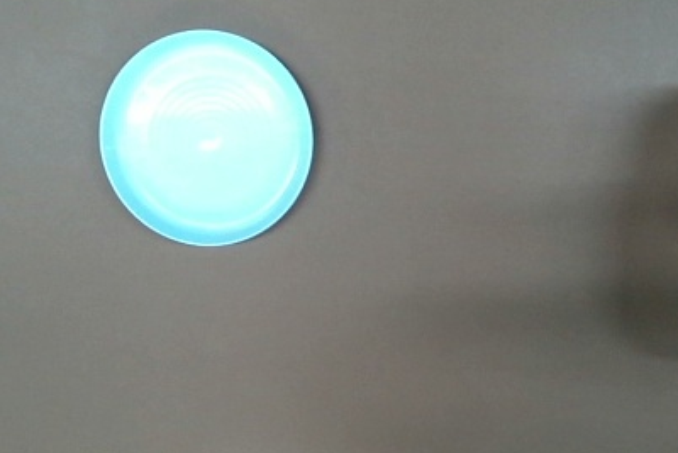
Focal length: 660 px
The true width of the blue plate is 18.3cm.
